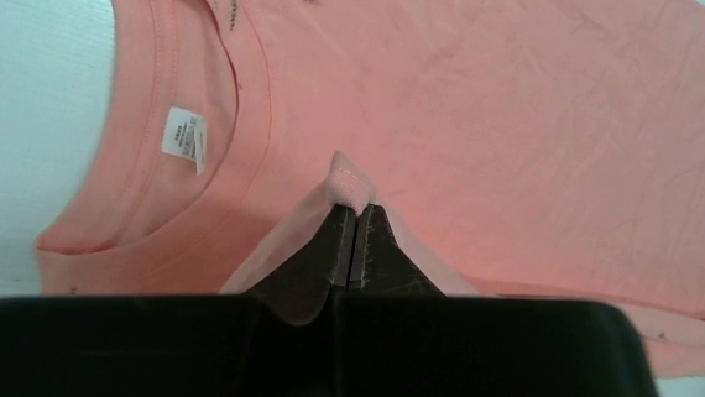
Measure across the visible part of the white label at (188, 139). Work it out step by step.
Physical size ≈ 2.3 cm
Edges: (163, 133), (207, 145)
Apparent size = √((207 − 163)² + (145 − 133)²) = 46 px
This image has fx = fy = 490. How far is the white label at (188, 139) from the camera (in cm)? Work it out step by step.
Depth = focal length × physical size ÷ apparent size = 490 × 2.3 ÷ 46 = 24.5 cm
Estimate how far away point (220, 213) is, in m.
0.267
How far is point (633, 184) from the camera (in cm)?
41.3
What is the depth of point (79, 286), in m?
0.242
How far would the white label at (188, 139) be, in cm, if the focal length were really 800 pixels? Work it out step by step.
Depth = focal length × physical size ÷ apparent size = 800 × 2.3 ÷ 46 = 40.0 cm
